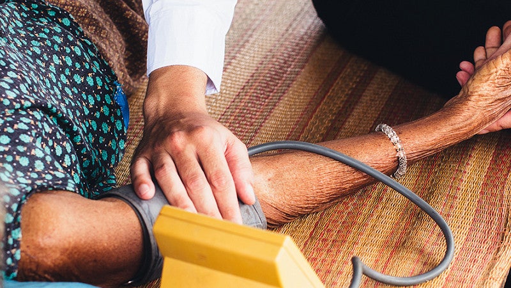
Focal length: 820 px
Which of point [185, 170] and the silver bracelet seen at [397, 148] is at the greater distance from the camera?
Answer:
the silver bracelet seen at [397, 148]
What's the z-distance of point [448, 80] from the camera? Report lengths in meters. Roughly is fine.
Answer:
1.09 meters
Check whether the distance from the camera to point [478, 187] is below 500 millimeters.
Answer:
no
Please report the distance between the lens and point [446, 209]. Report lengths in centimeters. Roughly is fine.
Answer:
94 centimeters
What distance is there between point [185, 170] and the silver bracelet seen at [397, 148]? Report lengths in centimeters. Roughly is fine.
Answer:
27 centimeters
